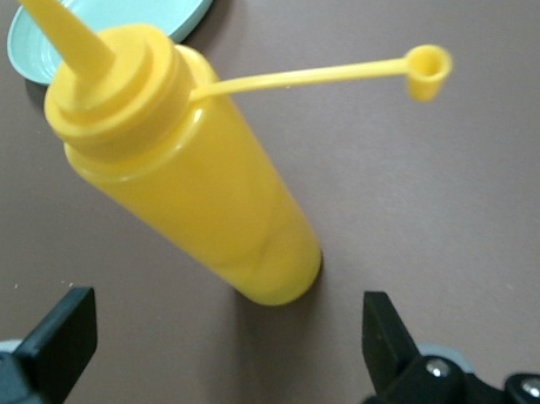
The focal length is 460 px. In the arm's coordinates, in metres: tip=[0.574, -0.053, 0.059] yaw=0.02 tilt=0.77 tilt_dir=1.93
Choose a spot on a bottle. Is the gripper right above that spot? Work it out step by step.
Bottle: pixel (181, 160)
Where the gripper would land: (281, 332)
Gap right in the image ~ 0.012 m (measured parallel to the ground, though from here the point appears left of the landing spot)
Gap up in the image ~ 0.018 m
Image right, in the arm's axes = (cos(yaw), sin(yaw)) = (cos(0.02), sin(0.02)) = (1.000, 0.020)
Image up, in the arm's axes = (-sin(yaw), cos(yaw)) = (-0.020, 1.000)
Move = gap right * image right + gap up * image up = 0.012 * (1.000, 0.020) + 0.018 * (-0.020, 1.000) = (0.012, 0.018) m
Goal = tip + move = (0.574, -0.053) + (0.012, 0.018) = (0.586, -0.035) m
Distance to move = sqrt(0.012**2 + 0.018**2) = 0.022 m
Lined up (within 0.02 m)? 0.022 >= 0.02, so no
